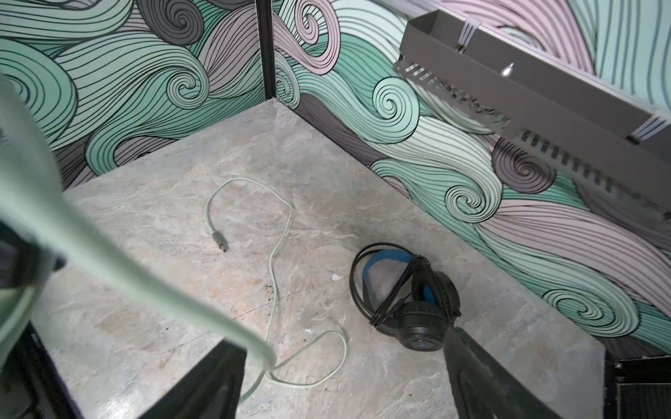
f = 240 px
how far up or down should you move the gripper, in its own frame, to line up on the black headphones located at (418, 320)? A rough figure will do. The gripper should go 0.26 meters down.
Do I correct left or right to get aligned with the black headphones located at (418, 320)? I'd say right.
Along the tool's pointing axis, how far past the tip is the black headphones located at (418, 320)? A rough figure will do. Approx. 0.22 meters.
